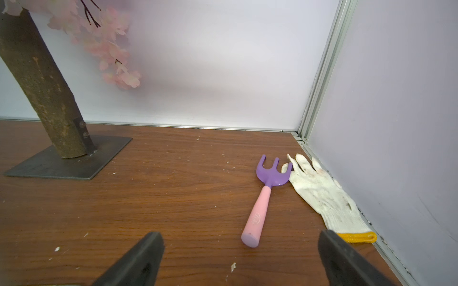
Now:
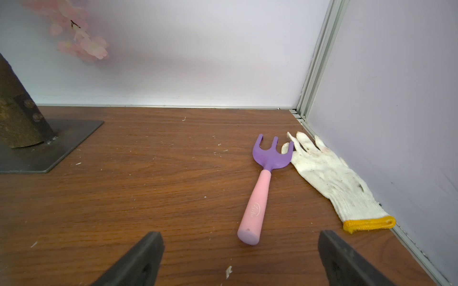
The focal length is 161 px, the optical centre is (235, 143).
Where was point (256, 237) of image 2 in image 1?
[256, 240]
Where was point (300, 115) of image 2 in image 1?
[301, 137]
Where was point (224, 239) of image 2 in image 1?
[230, 241]
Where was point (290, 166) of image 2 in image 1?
[288, 184]
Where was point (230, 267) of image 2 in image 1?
[234, 264]
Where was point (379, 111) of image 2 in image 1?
[367, 139]
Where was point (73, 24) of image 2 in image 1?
[116, 61]
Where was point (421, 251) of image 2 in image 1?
[405, 267]
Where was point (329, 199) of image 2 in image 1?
[320, 214]
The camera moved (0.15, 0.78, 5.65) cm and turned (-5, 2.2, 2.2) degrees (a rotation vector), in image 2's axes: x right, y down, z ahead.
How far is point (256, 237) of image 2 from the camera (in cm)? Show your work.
Match in image 1: (256, 240)
Lens distortion: small, but non-square pixels can throw off triangulation
Estimated depth ≈ 18.1 cm
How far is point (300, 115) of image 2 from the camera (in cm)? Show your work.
Match in image 1: (301, 137)
Lens distortion: small
With the camera's turn undone = (301, 137) rotated by (5, -2.2, -2.2) degrees = (294, 121)
Shift in x = 294 − 300 = -6 px, too small to triangulate
Estimated depth ≈ 53.0 cm
